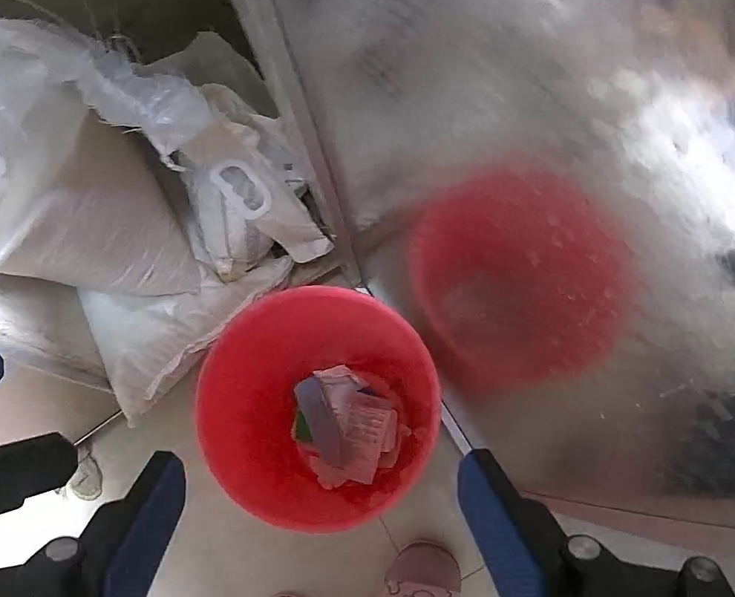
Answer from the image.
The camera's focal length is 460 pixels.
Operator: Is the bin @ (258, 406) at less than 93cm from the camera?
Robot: yes
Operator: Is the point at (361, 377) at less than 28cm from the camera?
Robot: no
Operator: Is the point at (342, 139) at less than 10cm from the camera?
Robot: no
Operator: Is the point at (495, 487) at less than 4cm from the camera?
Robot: no
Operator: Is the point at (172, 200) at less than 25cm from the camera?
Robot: no
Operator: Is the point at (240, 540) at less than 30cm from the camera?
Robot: no
